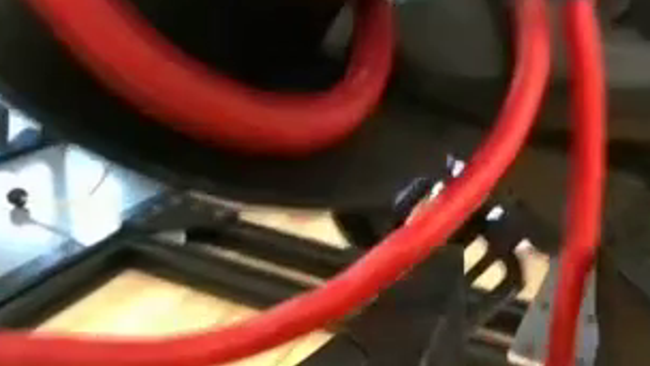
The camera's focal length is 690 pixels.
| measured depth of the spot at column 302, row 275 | 0.51 m |
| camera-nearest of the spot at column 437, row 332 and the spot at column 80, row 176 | the spot at column 437, row 332 |
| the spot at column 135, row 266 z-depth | 0.53 m |
